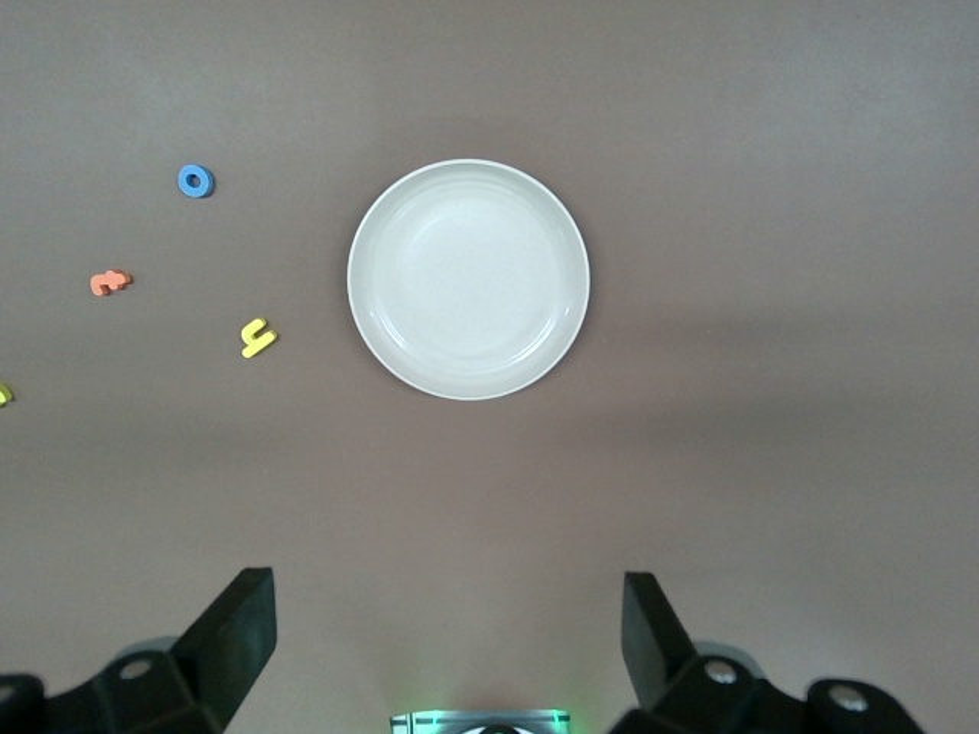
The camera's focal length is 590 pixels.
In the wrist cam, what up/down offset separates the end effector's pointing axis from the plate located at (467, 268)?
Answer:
10.5 centimetres up
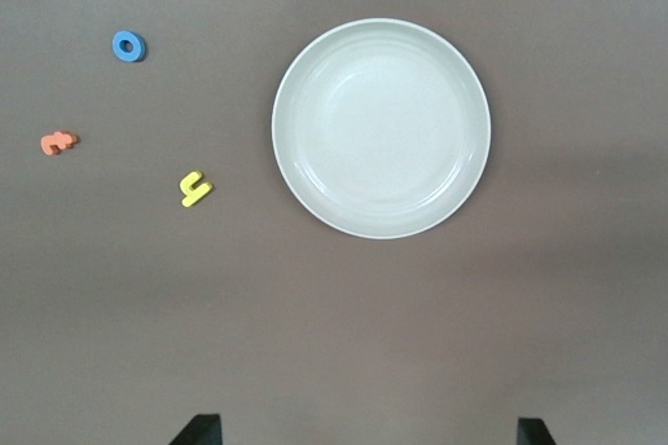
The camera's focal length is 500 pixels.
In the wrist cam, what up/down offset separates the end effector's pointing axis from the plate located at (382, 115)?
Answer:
14.6 centimetres up
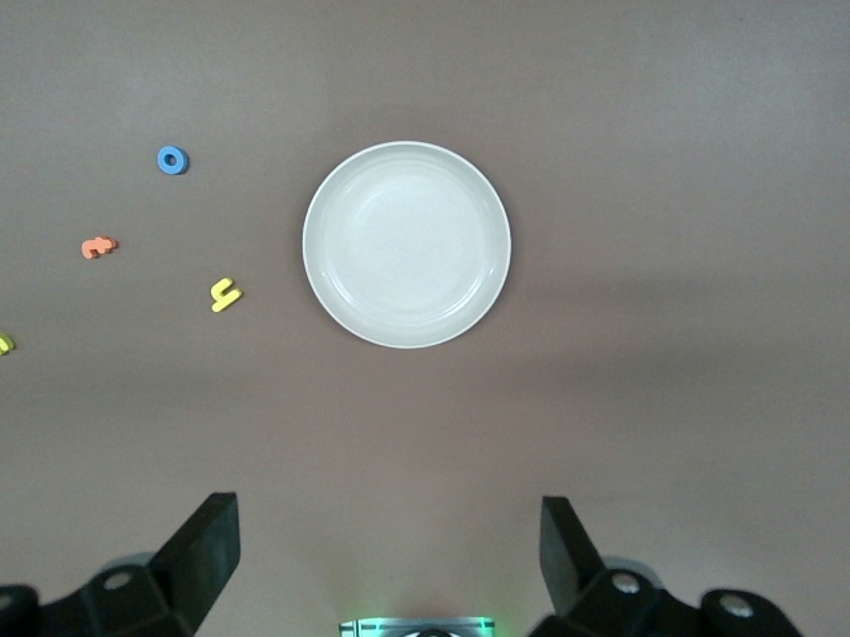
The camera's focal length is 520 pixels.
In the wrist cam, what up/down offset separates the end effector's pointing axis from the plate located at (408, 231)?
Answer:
10.7 centimetres up
